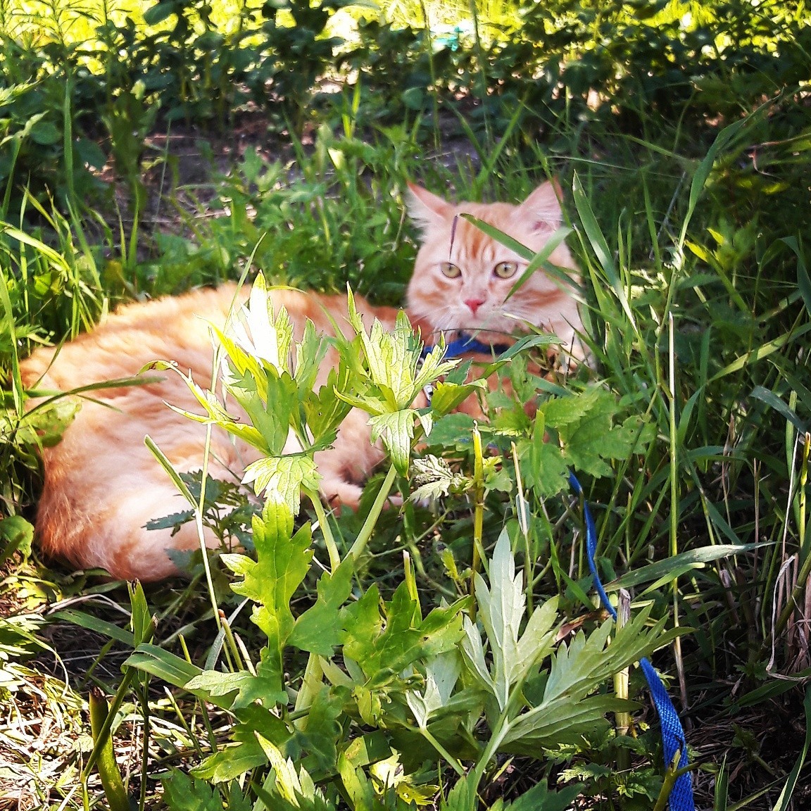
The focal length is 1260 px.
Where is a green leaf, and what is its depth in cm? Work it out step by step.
Position in the image: (275, 584)
Edges: (270, 699), (278, 503)
Size in the image = √((278 - 270)² + (699 - 503)²) = 196 px
Physical size ≈ 8.7 cm
Depth = focal length × physical size / size in the image = 1260 × 8.7 / 196 = 55.9 cm
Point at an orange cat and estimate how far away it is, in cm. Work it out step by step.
Position in the image: (177, 332)
Edges: (43, 491), (558, 223)
Size in the image = √((558 - 43)² + (491 - 223)²) = 581 px
Physical size ≈ 42.3 cm
Depth = focal length × physical size / size in the image = 1260 × 42.3 / 581 = 91.7 cm
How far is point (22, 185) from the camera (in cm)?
116.5
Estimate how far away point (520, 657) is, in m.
0.572
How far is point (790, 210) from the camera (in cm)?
84.5
